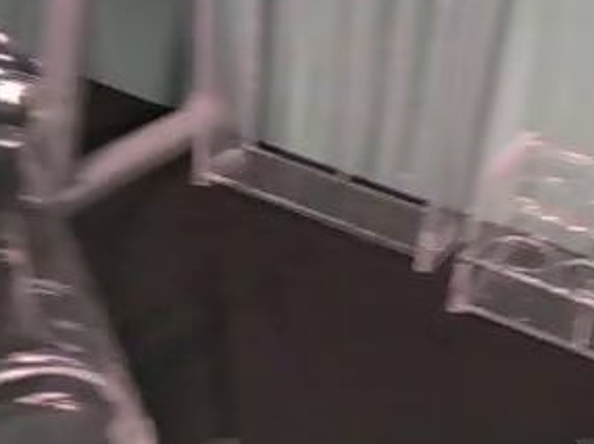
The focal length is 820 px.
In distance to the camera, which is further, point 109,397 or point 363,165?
point 363,165

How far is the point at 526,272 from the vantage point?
403mm

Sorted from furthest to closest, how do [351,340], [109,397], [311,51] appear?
[311,51]
[351,340]
[109,397]

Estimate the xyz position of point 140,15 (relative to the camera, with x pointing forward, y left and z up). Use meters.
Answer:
(0.574, 0.107, 0.143)

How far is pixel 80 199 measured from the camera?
0.459 m

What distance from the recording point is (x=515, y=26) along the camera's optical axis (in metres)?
0.425

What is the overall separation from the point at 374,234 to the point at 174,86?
211 mm

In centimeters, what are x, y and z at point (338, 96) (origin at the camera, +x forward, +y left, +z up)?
(50.5, -2.6, 7.7)

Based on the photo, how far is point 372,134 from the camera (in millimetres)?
501

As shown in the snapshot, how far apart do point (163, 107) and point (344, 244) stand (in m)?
0.213

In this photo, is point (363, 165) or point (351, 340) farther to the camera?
point (363, 165)

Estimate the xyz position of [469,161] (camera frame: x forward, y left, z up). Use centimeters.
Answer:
(47.3, -10.2, 3.5)

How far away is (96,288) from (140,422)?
116mm

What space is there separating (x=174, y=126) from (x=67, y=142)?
0.312ft

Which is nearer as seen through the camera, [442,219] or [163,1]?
[442,219]

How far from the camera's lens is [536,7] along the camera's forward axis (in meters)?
0.415

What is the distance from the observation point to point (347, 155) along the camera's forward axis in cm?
51.7

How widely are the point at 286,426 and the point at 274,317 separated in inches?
2.68

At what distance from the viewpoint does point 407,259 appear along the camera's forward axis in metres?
0.434

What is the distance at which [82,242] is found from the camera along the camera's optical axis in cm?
43.6

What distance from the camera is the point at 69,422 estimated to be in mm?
281

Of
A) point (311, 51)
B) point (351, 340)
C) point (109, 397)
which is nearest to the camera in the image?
point (109, 397)

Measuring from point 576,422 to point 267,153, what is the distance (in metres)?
0.259
